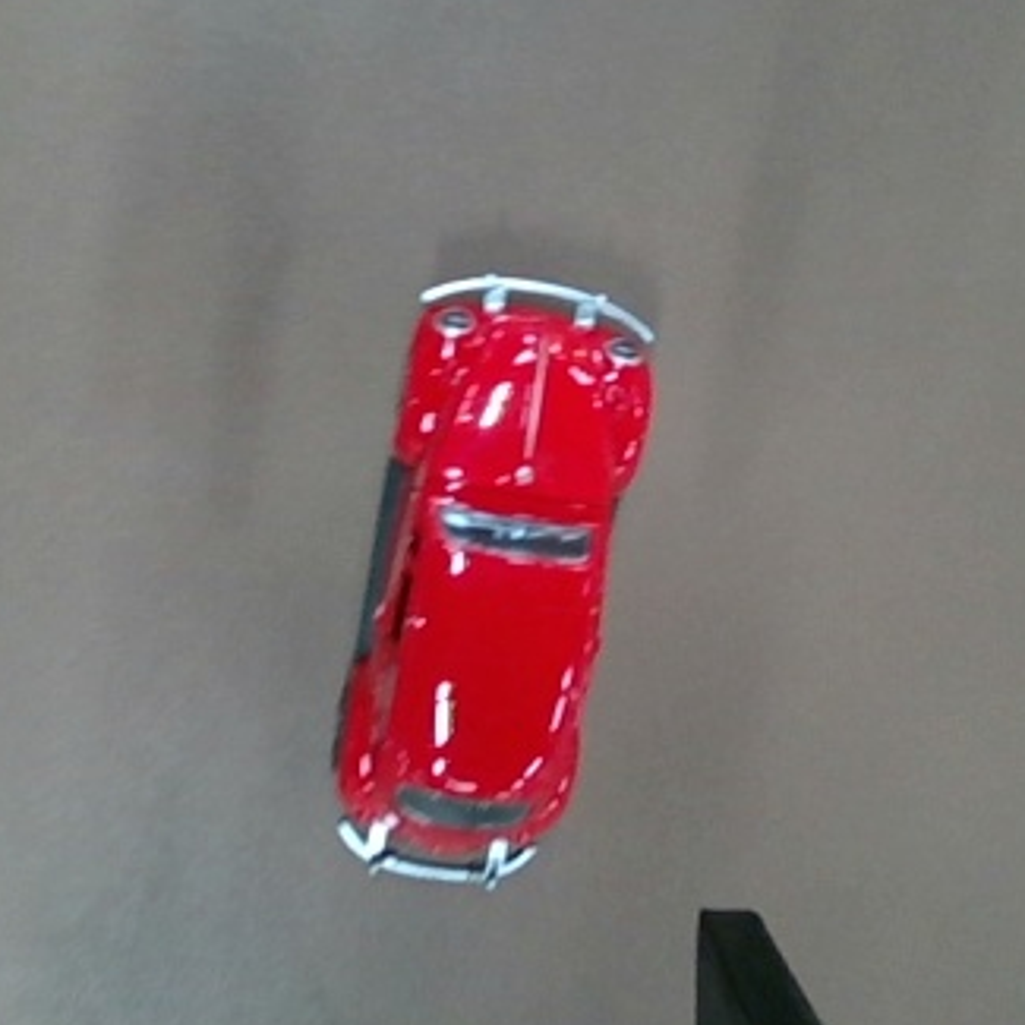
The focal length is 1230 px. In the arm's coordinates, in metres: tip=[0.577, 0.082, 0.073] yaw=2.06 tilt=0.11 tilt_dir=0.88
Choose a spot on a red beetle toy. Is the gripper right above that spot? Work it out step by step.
Red beetle toy: at (525, 383)
Going straight down, the gripper lands at: (350, 752)
Offset right in the picture ≈ 0.032 m
Offset up in the picture ≈ 0.068 m
Picture right, in the arm's axes = (cos(yaw), sin(yaw)) = (cos(2.06), sin(2.06)) = (-0.470, 0.883)
Picture up, in the arm's axes = (-sin(yaw), cos(yaw)) = (-0.883, -0.470)
Move = offset right × picture right + offset up × picture up = 0.032 × (-0.470, 0.883) + 0.068 × (-0.883, -0.470) = (-0.075, -0.004) m
New position = tip + move = (0.577, 0.082) + (-0.075, -0.004) = (0.502, 0.078) m
Distance to move = √((-0.075)² + (-0.004)²) = 0.075 m
Lined up (within 0.02 m)? 0.075 ≥ 0.02, so no
